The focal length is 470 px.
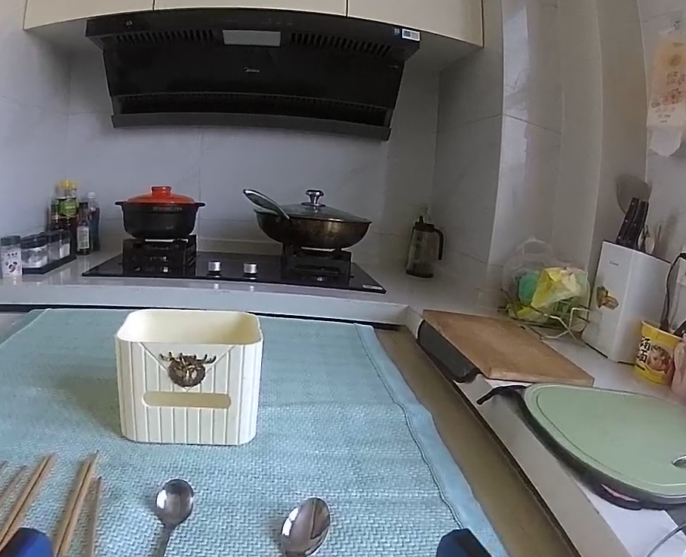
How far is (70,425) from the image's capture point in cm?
47.2

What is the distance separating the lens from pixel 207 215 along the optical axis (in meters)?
1.50

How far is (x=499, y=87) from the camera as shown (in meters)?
1.10

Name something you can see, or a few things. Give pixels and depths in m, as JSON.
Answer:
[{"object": "holder", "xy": [190, 377], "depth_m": 0.460}]

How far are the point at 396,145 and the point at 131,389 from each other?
1323mm

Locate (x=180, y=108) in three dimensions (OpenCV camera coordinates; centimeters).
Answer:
(-46.9, -55.9, 133.3)

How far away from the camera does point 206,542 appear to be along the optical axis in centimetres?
33.1

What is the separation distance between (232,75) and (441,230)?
793 mm

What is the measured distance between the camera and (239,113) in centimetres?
137.4

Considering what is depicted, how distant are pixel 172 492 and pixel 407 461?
279 millimetres

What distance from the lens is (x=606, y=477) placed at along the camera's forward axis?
38.8cm

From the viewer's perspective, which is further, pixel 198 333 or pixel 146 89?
pixel 146 89

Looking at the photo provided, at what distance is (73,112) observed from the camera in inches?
53.34

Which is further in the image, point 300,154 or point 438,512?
point 300,154

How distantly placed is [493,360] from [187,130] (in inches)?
48.29

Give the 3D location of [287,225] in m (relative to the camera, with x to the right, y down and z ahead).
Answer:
(-0.137, -0.135, 1.175)

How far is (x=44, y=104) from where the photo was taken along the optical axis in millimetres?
1159

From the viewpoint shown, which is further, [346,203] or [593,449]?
[346,203]
